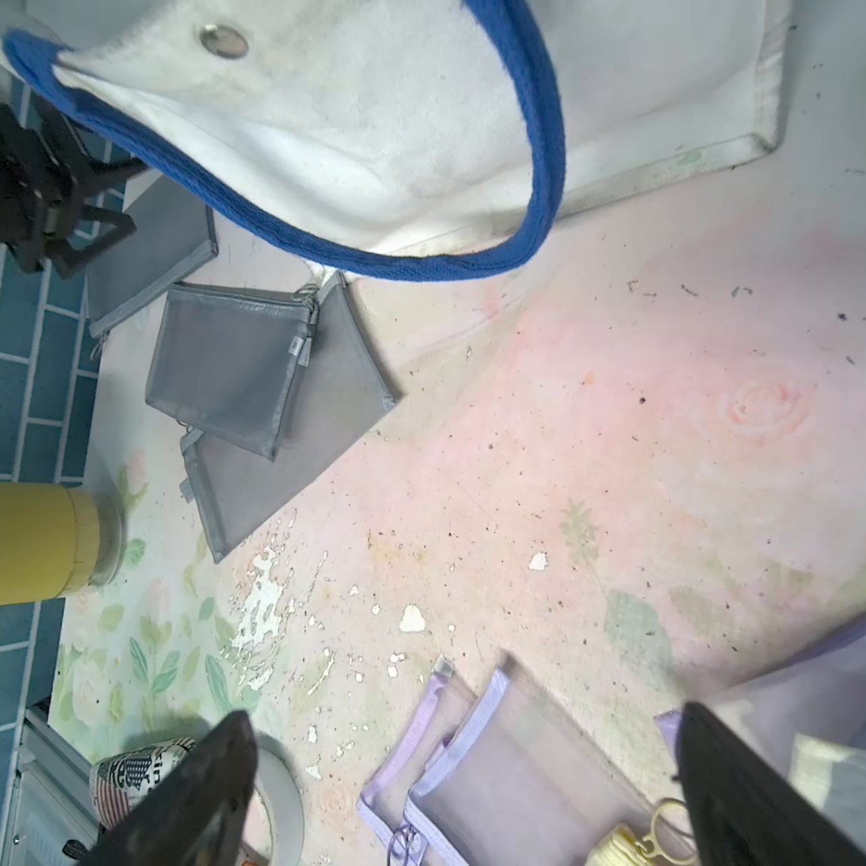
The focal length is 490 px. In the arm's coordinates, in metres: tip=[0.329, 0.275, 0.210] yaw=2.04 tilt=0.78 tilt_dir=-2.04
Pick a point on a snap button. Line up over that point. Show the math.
Snap button: at (219, 38)
Where the gripper would land: (641, 596)
Error right in the picture: about -0.069 m
Error up in the picture: about 0.164 m
Picture right, in the arm's axes = (cos(yaw), sin(yaw)) = (cos(2.04), sin(2.04)) = (-0.452, 0.892)
Picture up, in the arm's axes = (-sin(yaw), cos(yaw)) = (-0.892, -0.452)
Move = error right * picture right + error up * picture up = -0.069 * (-0.452, 0.892) + 0.164 * (-0.892, -0.452) = (-0.115, -0.136) m
Goal = tip + move = (0.329, 0.275) + (-0.115, -0.136) = (0.214, 0.139) m
Distance to move = sqrt((-0.115)^2 + (-0.136)^2) = 0.178 m
Lined up before the move (within 0.02 m)? 0.178 >= 0.02, so no
